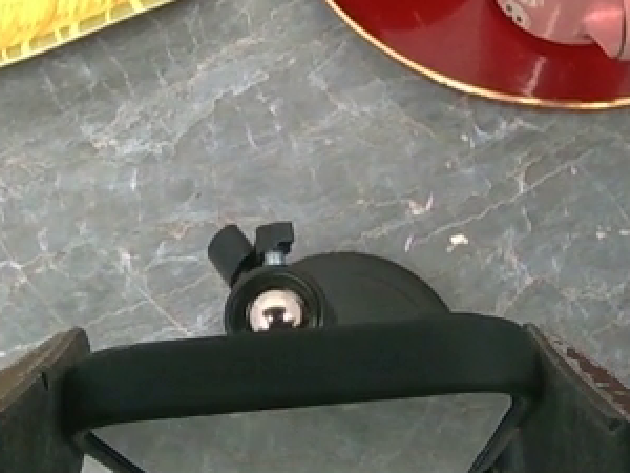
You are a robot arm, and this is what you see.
[request] What's the depth of the point at 101,32 in this frame in inches? A rough figure will do.
[reply] 18 inches
[request] Can you tell how far the point at 360,141 is from the camera in inches? A rough figure will do.
[reply] 16 inches
[request] What's the distance from my viewpoint to the point at 605,459 in inches? A rough figure will do.
[reply] 4 inches
